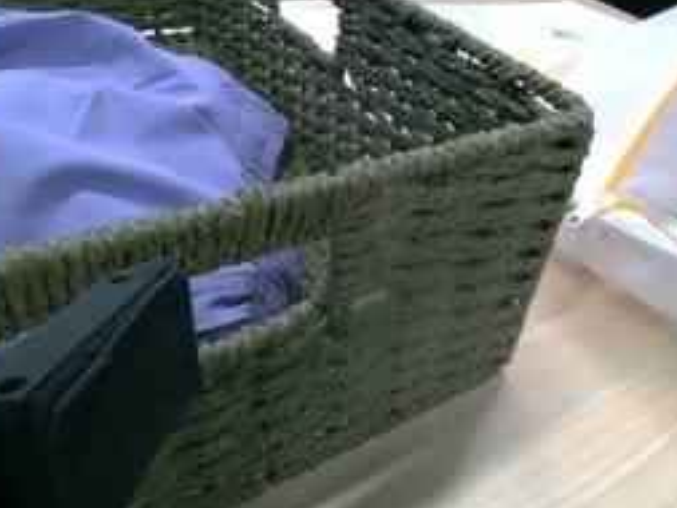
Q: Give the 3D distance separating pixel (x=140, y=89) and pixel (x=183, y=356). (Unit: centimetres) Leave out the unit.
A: 16.0
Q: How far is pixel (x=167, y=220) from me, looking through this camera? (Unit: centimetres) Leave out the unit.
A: 11.4
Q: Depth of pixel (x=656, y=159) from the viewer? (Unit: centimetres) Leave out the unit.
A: 32.3
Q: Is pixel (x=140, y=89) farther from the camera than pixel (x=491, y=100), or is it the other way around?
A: pixel (x=140, y=89)
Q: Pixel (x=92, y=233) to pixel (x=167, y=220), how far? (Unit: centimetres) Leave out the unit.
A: 1.3
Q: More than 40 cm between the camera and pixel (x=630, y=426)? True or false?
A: false
